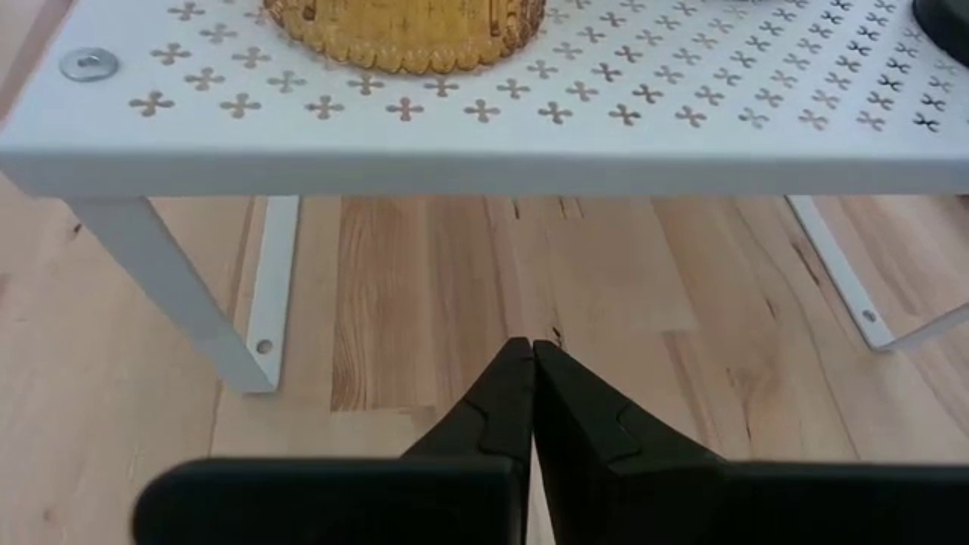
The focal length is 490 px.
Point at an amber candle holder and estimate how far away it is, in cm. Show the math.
Location: (415, 37)
Opposite edges: (292, 37), (532, 37)
Size in the image = 532 - 292 = 240 px
Actual size ≈ 5.3 cm
Depth = focal length · actual size / size in the image = 490 · 5.3 / 240 = 10.8 cm
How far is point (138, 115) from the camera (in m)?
0.091
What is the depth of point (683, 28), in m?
0.132
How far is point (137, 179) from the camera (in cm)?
9.1
